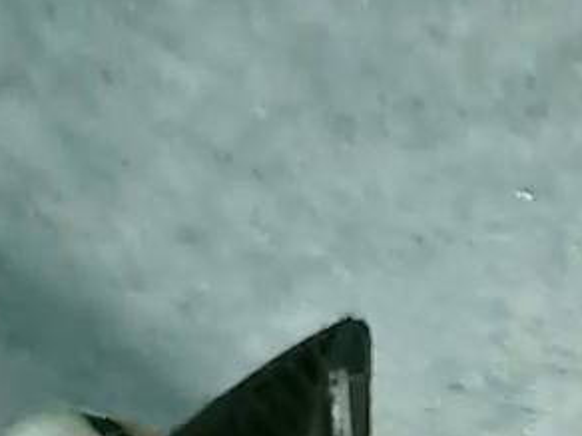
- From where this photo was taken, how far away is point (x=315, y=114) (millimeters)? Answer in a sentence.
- The range from the camera to point (x=315, y=114) is 176 mm.
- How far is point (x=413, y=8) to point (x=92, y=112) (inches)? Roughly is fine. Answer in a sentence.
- Point (x=92, y=112) lies at a distance from point (x=413, y=8) of about 3 in.
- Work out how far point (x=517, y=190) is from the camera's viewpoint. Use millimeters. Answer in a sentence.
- Point (x=517, y=190) lies at roughly 174 mm from the camera.
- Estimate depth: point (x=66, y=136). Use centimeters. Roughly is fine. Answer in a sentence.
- Point (x=66, y=136) is at a depth of 20 cm.
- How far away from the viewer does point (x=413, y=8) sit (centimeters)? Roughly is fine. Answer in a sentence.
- The depth of point (x=413, y=8) is 15 cm.
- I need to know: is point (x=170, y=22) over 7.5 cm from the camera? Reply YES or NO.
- YES
